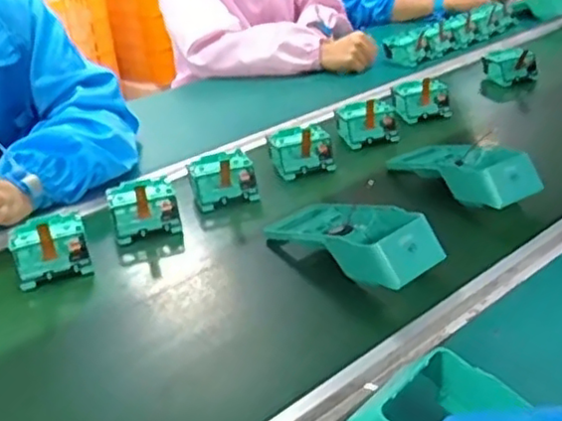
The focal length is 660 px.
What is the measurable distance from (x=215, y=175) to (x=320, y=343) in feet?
0.875

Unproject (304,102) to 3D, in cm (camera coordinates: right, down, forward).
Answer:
(4.3, -19.5, 120.1)

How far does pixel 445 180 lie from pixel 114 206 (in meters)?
0.373

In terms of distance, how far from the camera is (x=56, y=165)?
2.697 ft

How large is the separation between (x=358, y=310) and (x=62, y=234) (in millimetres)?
320

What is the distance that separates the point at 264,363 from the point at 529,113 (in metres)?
0.698

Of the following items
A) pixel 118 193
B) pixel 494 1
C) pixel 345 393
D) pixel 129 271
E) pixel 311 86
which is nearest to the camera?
pixel 345 393

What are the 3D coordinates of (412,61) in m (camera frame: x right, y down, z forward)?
(0.236, -0.269, 1.190)

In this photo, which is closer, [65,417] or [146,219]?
[65,417]

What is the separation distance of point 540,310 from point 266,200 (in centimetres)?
35.1

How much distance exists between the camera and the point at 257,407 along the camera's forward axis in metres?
0.623

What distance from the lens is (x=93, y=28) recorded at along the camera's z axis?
216.6 cm

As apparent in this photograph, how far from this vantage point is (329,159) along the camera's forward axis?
86.0 centimetres

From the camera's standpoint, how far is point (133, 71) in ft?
7.898

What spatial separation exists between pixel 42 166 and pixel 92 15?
62.53 inches

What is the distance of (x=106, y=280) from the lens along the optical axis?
2.250ft

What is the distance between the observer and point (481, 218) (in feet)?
2.388

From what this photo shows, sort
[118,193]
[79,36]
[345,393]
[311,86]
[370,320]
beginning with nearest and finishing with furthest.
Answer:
1. [345,393]
2. [370,320]
3. [118,193]
4. [311,86]
5. [79,36]

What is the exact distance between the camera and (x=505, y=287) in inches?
24.27

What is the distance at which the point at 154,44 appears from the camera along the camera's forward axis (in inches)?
92.81

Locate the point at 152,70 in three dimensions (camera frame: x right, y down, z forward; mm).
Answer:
(-465, -507, 2422)

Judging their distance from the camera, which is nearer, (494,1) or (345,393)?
(345,393)
